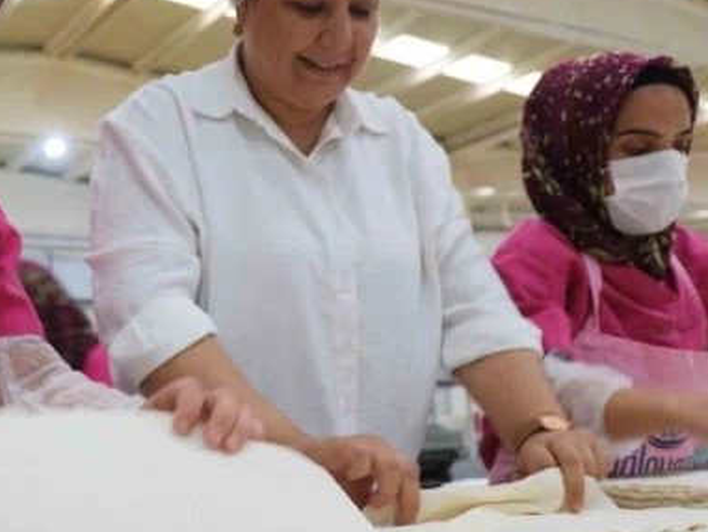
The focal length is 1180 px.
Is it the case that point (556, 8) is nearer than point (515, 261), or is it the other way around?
point (515, 261)

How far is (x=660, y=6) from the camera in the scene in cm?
790

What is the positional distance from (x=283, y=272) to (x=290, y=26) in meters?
0.36

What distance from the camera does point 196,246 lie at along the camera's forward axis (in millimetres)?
1639

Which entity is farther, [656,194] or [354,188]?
[656,194]

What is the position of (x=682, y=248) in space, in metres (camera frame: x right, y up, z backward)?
(0.64, 0.04, -2.37)

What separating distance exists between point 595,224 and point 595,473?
730 millimetres

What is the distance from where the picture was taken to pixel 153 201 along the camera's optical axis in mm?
1619

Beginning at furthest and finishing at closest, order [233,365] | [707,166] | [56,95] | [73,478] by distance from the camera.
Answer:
[707,166] → [56,95] → [233,365] → [73,478]

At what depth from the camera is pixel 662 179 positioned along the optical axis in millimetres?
2164

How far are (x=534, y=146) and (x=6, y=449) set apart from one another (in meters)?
1.52

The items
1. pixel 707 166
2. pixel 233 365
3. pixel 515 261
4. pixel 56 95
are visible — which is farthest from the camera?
pixel 707 166

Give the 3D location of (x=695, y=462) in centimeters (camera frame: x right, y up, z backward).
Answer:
(64, -37, -231)

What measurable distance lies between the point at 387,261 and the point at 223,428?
25.3 inches

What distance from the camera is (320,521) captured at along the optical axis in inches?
41.3

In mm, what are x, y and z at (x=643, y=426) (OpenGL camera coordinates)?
(407, -226, -1722)

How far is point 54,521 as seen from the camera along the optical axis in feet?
3.11

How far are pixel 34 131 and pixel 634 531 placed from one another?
8.52 metres

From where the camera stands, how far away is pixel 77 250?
11.4 m

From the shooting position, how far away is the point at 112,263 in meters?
1.56

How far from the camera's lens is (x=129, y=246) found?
1554 millimetres

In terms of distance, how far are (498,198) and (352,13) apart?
11.3 metres
